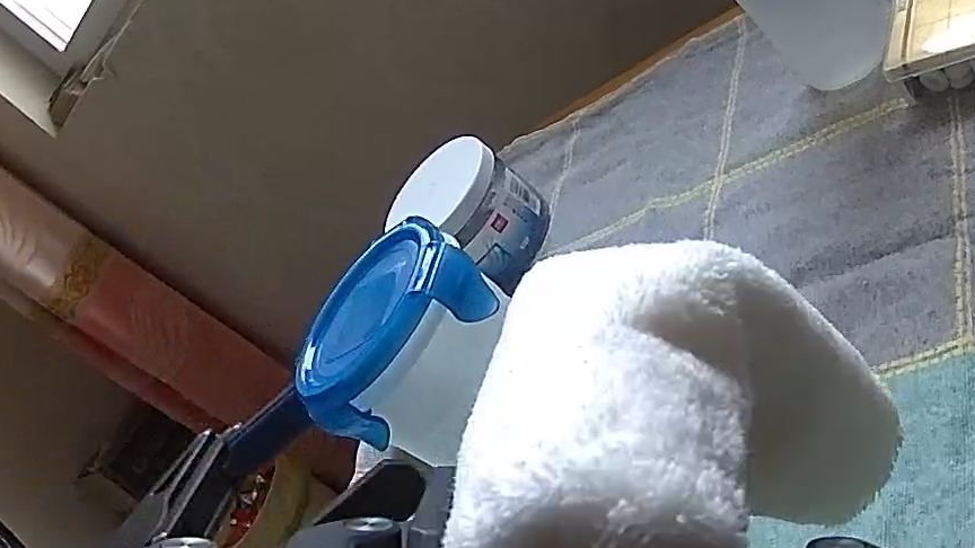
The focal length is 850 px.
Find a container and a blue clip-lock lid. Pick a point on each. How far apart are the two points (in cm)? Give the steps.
Container: pixel (389, 368), depth ~ 26.0 cm
Blue clip-lock lid: pixel (414, 266), depth ~ 27.2 cm
Gap across the image ~ 3.3 cm
Depth gap = 27.2 - 26.0 = 1.2 cm
Distance = sqrt(gap across the image**2 + depth gap**2) = sqrt(3.3**2 + 1.2**2) = 3.5 cm
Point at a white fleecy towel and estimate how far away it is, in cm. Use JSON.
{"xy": [665, 394], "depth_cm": 9.1}
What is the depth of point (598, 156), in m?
0.596
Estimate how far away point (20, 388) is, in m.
1.640
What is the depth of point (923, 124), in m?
0.366
